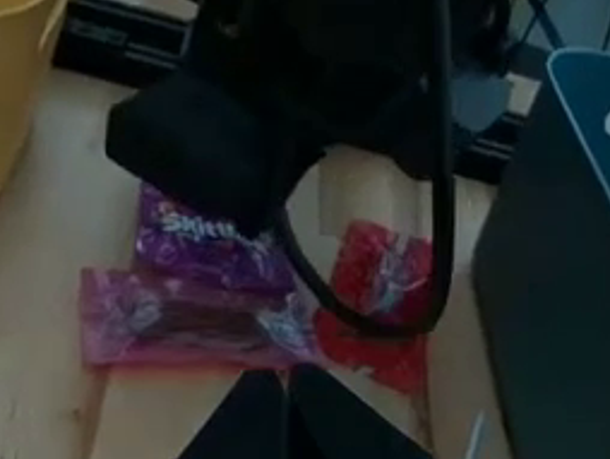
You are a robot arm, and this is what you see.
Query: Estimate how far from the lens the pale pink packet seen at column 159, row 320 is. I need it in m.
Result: 0.350 m
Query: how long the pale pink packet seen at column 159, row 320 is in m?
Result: 0.108 m
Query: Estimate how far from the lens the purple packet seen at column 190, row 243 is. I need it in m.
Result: 0.388 m
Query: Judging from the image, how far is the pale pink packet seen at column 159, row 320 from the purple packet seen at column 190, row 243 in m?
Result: 0.054 m
